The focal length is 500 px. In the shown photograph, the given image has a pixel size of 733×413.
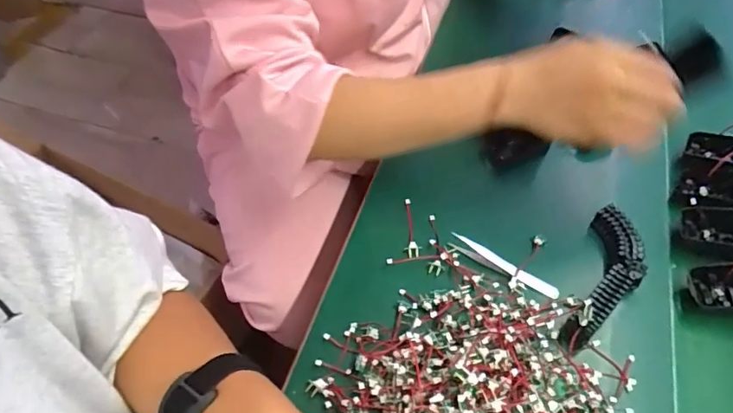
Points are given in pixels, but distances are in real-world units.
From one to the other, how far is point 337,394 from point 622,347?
24.1cm

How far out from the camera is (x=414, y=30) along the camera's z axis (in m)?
0.655

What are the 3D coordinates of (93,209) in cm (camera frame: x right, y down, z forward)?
(-15.7, 0.2, 29.0)

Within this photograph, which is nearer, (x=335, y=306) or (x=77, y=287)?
(x=77, y=287)

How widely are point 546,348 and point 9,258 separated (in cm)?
37.1

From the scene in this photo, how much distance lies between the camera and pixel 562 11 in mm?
820

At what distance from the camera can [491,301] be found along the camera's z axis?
0.436 m

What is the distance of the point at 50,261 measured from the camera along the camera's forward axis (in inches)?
10.18

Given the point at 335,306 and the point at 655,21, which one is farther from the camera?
the point at 655,21

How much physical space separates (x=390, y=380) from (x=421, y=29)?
0.461 m

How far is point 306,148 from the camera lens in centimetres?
50.4

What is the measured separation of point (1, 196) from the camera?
238mm

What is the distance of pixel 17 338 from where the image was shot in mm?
238

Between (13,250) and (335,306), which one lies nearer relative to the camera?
(13,250)

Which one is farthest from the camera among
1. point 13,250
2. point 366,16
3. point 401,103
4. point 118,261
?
point 366,16

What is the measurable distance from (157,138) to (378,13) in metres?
1.249

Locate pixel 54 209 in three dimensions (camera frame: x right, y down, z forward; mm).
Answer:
(-163, 2, 263)

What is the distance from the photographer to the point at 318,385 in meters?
0.395

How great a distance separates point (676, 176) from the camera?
0.547m

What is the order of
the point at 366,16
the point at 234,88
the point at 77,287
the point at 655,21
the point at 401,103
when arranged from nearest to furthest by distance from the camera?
the point at 77,287 → the point at 401,103 → the point at 234,88 → the point at 366,16 → the point at 655,21

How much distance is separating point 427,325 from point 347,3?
0.374 meters

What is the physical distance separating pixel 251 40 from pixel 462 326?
33.3cm

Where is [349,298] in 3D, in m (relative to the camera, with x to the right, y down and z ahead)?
(-0.015, 0.082, 0.445)
